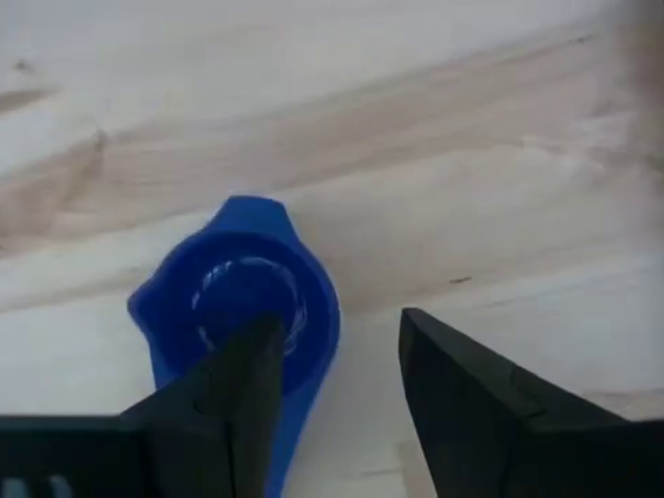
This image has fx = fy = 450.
(1) How far does point (625,224) lie from the point of view of this shot? Tell me briefly.
Solution: Looks like 14.7 centimeters.
(2) Point (140,346) — depth? Tell me briefly.
Solution: Point (140,346) sits about 14.7 centimeters away.
(3) What's the range from the camera to point (428,42)? Tell me briefly.
Solution: Its depth is about 14.5 centimeters.
(4) What is the depth value of point (563,370)? Tell me briefly.
Solution: Roughly 14.8 centimeters from the viewpoint.
(5) Does point (483,241) lie beyond 21 centimeters of the camera? True or false?
Solution: false
(6) If I'm looking through this camera, how far away is point (650,363)? Tell me briefly.
Solution: I'd estimate 14.8 centimeters.
